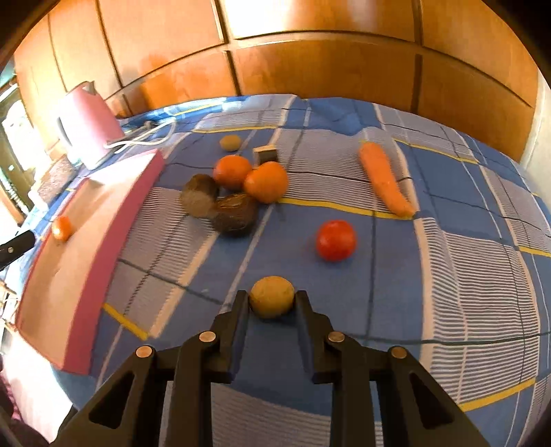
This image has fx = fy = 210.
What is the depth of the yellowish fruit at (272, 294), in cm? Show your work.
Real span ≈ 2.5 cm
Opposite edges: (272, 275), (272, 318)
Span in pixels = 318 - 275 = 43 px
Distance from the camera = focal length × real span / span in pixels = 210 × 2.5 / 43 = 12.2 cm
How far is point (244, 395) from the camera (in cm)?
9.8
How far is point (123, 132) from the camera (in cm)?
42.9
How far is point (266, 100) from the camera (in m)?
0.356
